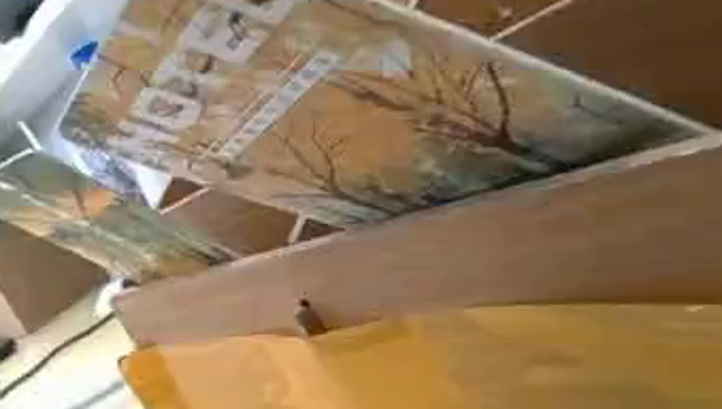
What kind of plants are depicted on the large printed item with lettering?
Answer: The large printed item depicts trees.
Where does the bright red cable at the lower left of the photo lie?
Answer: The cable is dark, not red; it lies on a pale surface.
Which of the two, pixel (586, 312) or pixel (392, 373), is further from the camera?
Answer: pixel (392, 373)
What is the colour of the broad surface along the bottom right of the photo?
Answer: The surface is orange-yellow.
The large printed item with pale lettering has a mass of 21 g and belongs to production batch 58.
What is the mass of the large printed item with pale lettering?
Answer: The large printed item has a mass of 21 g.
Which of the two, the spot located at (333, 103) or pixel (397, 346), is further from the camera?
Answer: pixel (397, 346)
